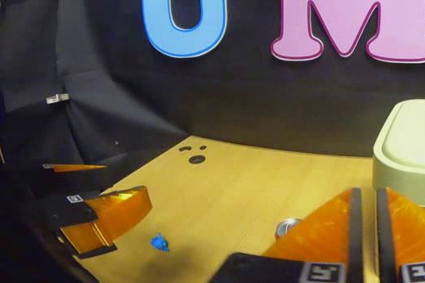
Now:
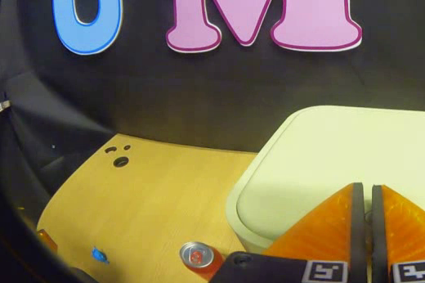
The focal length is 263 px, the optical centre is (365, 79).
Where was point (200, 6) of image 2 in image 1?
[306, 21]
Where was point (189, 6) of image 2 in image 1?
[295, 21]
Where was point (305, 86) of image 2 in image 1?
[389, 92]
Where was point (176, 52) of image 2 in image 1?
[279, 60]
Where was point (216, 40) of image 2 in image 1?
[318, 51]
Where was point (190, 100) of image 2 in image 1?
[283, 103]
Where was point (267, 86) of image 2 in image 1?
[358, 91]
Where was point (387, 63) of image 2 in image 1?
out of view
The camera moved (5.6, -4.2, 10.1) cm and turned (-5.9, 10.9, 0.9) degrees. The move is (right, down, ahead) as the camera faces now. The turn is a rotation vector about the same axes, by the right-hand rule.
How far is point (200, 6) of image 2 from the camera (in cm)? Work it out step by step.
Match in image 1: (306, 21)
Lens distortion: too large to triangulate
Depth by eye: about 35.7 cm
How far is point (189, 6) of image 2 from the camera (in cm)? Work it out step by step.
Match in image 1: (295, 21)
Lens distortion: too large to triangulate
Depth by eye: about 35.2 cm
